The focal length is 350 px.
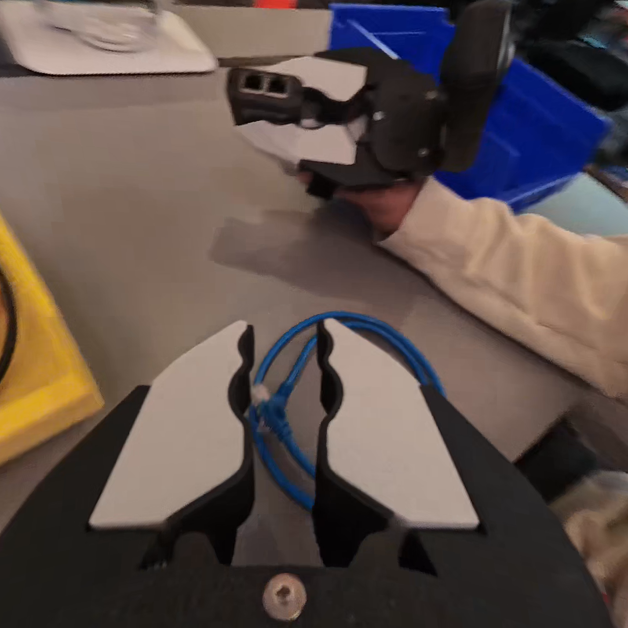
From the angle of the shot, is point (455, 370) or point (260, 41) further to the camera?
point (260, 41)

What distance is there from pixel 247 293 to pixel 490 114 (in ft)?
1.508

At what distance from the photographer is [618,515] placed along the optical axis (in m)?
0.312

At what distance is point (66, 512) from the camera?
0.057 m

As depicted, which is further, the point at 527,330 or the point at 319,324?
the point at 527,330

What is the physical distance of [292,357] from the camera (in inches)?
10.94

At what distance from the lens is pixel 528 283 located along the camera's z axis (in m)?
0.339

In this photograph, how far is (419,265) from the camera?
1.193ft

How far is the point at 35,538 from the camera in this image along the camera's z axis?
0.053 m

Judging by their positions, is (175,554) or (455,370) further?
(455,370)

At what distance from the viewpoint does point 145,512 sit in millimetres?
58

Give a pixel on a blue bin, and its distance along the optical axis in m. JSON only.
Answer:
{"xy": [530, 125], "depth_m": 0.512}

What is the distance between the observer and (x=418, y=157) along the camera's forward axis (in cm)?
28.3

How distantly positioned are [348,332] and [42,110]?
435 mm

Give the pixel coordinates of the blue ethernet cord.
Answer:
(281, 408)

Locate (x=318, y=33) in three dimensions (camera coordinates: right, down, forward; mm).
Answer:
(4, -476, 672)

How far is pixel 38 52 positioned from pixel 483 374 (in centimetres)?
58.6

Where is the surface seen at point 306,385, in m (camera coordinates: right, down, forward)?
(-0.006, 0.057, 0.267)

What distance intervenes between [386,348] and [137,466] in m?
0.262
